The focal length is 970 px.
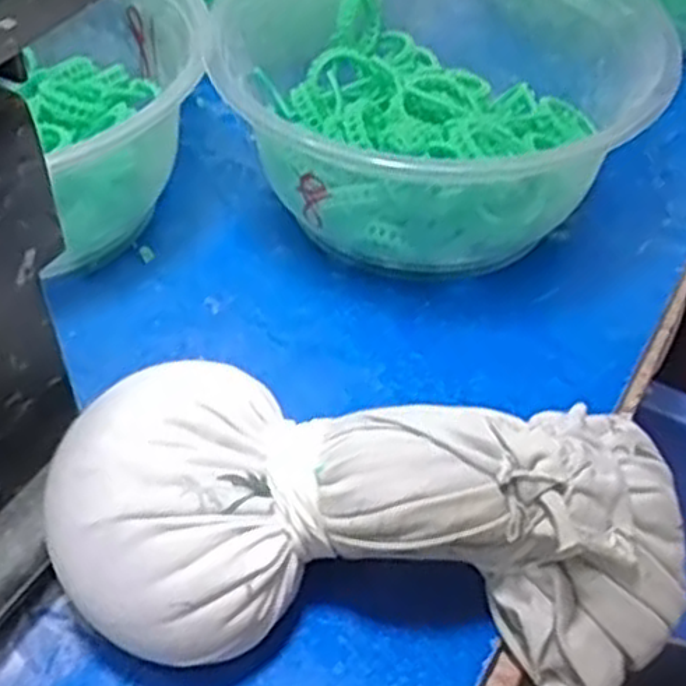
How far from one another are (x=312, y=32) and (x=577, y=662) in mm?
217

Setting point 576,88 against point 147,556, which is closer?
point 147,556

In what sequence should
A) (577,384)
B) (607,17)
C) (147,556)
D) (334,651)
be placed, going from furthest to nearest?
(607,17) → (577,384) → (334,651) → (147,556)

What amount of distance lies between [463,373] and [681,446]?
123 millimetres

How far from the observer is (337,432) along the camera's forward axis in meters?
0.21

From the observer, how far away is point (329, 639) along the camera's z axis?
0.22m

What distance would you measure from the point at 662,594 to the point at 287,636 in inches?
3.30

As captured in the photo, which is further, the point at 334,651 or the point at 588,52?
the point at 588,52

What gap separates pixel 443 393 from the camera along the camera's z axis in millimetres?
270

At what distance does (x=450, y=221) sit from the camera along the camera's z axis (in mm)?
270

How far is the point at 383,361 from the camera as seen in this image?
0.28 metres

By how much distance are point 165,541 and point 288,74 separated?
185 mm

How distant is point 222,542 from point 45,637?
5.5cm

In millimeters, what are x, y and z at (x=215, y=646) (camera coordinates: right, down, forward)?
(-26, 62, 198)

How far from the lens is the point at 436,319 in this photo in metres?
0.29

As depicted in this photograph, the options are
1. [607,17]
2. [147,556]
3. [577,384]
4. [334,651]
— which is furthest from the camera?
[607,17]

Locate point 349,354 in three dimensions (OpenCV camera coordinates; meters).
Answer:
(0.002, 0.003, 0.280)

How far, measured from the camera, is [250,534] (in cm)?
20.2

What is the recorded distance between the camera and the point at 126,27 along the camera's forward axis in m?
0.33

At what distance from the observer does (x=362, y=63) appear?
307 millimetres

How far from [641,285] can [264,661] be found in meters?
0.16

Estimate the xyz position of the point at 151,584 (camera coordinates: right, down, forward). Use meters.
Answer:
(-0.039, 0.049, 0.194)
